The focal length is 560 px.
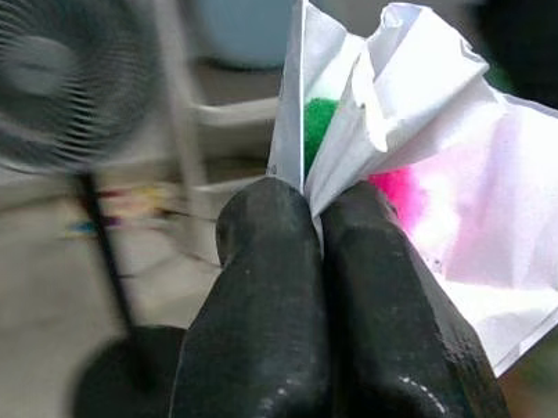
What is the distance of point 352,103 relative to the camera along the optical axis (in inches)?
3.54

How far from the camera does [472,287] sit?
0.114 meters

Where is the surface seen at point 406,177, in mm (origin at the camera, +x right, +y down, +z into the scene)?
(25, -6, 113)

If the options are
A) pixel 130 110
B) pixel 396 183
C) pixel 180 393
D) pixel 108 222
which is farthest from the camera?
pixel 108 222

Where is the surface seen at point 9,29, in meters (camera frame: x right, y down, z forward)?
(-0.280, -0.186, 0.568)

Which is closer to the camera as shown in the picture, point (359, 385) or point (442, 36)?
point (359, 385)

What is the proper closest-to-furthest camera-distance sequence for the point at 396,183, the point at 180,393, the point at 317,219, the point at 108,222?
the point at 180,393, the point at 317,219, the point at 396,183, the point at 108,222

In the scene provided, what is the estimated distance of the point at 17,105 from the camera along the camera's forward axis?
59.9 cm

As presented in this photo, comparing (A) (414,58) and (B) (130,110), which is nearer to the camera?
(A) (414,58)

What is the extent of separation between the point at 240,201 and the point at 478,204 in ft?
0.184

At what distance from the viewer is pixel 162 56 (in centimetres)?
61.2

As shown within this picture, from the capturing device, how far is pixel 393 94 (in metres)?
0.095

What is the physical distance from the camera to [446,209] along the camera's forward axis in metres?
0.115

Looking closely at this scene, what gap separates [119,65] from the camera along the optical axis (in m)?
0.602

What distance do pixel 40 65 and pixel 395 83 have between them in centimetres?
56.7

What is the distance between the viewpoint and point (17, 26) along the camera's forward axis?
56.9 centimetres

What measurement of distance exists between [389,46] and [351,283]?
50 millimetres

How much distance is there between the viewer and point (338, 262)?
0.073 metres

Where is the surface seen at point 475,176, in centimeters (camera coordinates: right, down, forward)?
(3.9, -0.7, 11.3)

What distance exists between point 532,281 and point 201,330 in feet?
0.239

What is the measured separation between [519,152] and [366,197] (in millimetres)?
43

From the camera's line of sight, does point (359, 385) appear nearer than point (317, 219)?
Yes
